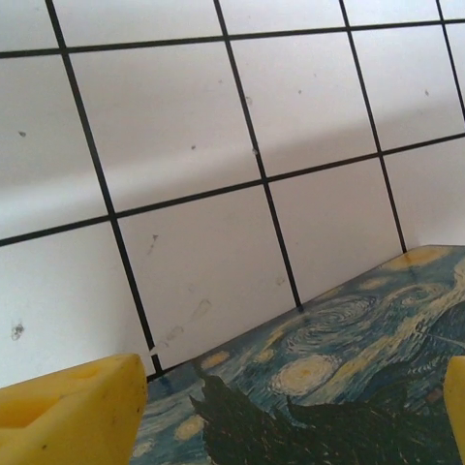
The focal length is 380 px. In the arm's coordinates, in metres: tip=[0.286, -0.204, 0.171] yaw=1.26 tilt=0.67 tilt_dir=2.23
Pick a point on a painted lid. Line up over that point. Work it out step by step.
Painted lid: pixel (447, 330)
Where the gripper would land: (188, 307)
Error right in the picture ≈ 0.093 m
Error up in the picture ≈ -0.003 m
Picture right, in the arm's axes = (cos(yaw), sin(yaw)) = (cos(1.26), sin(1.26)) = (0.306, 0.952)
Picture up, in the arm's axes = (-sin(yaw), cos(yaw)) = (-0.952, 0.306)
Move = error right * picture right + error up * picture up = 0.093 * (0.306, 0.952) + (-0.003) * (-0.952, 0.306) = (0.031, 0.088) m
Goal = tip + move = (0.286, -0.204) + (0.031, 0.088) = (0.317, -0.116) m
Length of the move = sqrt(0.031^2 + 0.088^2) = 0.093 m
Lined up already (within 0.02 m)? 0.093 >= 0.02, so no
